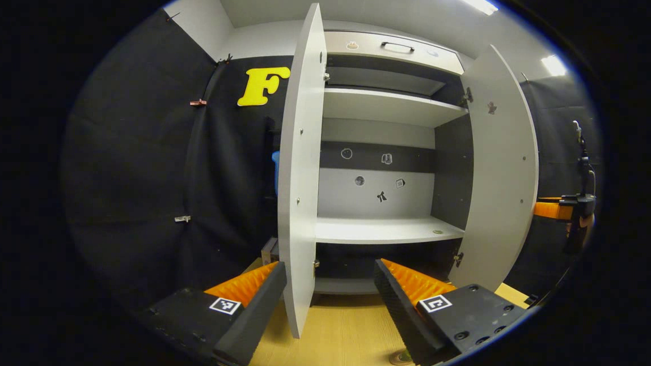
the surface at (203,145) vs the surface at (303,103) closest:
surface at (303,103)
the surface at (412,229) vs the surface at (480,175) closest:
surface at (480,175)
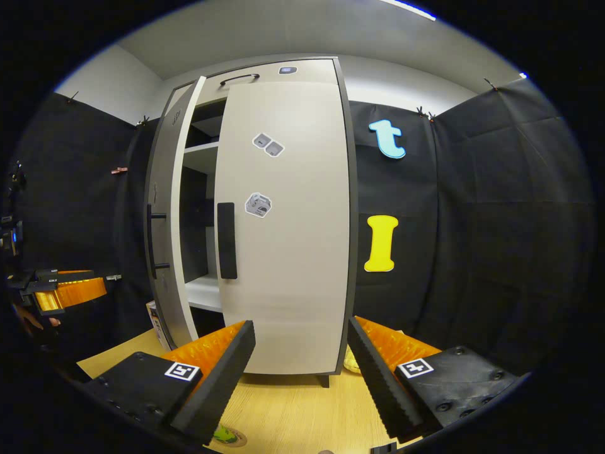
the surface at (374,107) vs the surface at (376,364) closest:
surface at (376,364)
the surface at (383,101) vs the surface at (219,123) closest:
surface at (219,123)
